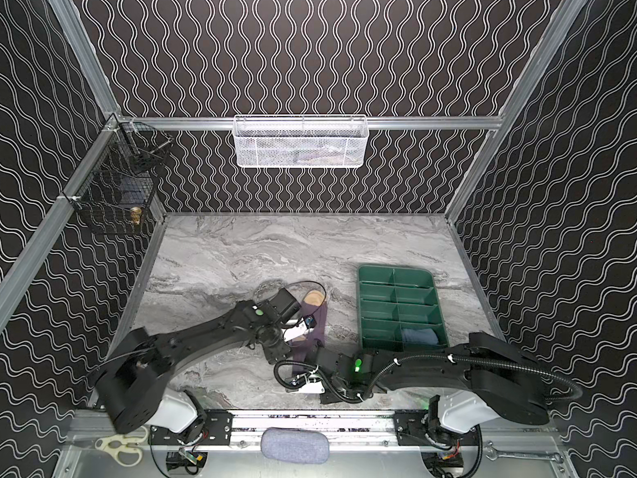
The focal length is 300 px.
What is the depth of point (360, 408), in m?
0.794
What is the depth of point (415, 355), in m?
0.543
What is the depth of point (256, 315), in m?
0.610
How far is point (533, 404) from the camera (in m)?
0.431
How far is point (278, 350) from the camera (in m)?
0.745
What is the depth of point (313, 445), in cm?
70.9
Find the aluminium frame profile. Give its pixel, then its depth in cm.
(108, 99), 87.7 cm
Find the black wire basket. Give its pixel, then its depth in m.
(115, 195), 0.948 m
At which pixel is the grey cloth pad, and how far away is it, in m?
(290, 445), 0.710 m
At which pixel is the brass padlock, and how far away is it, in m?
(135, 211), 0.837 m
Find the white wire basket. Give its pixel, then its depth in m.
(256, 141), 0.871 m
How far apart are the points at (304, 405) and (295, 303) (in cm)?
31.0
